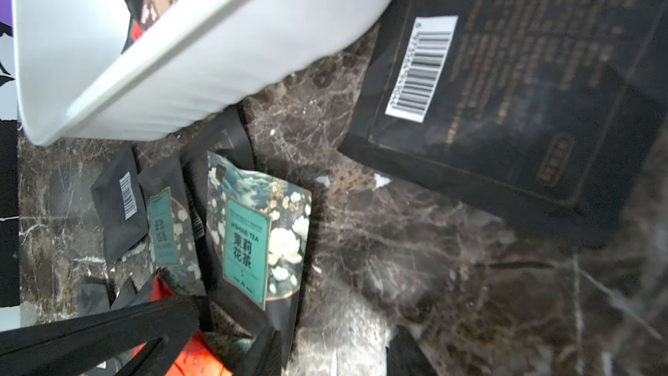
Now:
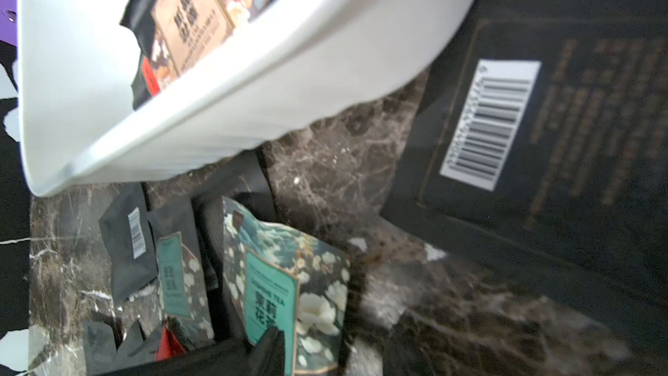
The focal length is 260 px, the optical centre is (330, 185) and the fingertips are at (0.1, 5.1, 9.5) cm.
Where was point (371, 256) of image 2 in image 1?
[332, 190]
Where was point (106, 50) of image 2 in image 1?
[98, 9]
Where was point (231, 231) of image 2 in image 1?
[215, 183]
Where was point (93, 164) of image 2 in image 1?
[86, 108]
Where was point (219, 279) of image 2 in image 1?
[204, 228]
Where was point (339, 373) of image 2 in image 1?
[301, 294]
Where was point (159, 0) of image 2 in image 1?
out of view
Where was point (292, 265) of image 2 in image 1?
[266, 206]
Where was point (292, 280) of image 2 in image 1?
[265, 218]
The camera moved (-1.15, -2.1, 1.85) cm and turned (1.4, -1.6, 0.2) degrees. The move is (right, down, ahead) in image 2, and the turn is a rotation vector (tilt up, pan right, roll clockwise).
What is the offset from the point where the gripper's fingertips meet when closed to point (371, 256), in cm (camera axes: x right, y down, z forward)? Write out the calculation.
Match in image 1: (332, 190)
Lens distortion: small
Corrected for the turn = (332, 190) rotated by (-1.4, 1.6, -0.2) degrees = (339, 196)
Parallax in y = 196 − 256 = -60 px
Pixels from centre = 196 − 185 = 11 px
Depth = (focal length × move down − pixels from centre × move ahead) ÷ parallax = (260 × (-2.1) − 11 × 1.85) ÷ (-60) = (-546 − 20.35) ÷ (-60) = -566.35 ÷ (-60) = 9.4 cm
Right of the camera ≈ 1.5 cm
Down from the camera ≈ 2.4 cm
From the fingertips = (right, down, depth) − fingertips = (1.5, 2.4, 9.4) − (0.1, 5.1, 9.5) = (1.4, -2.7, -0.1) cm
Between the fingers? no
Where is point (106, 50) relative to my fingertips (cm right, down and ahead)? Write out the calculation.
Match in image 1: (98, 9)
Lens distortion: small, but non-square pixels can throw off triangulation
Depth by eye ≈ 17.7 cm
Right of the camera ≈ -15.3 cm
Down from the camera ≈ -8.7 cm
From the fingertips = (right, down, depth) − fingertips = (-15.3, -8.7, 17.7) − (0.1, 5.1, 9.5) = (-15.4, -13.8, 8.2) cm
Between the fingers? no
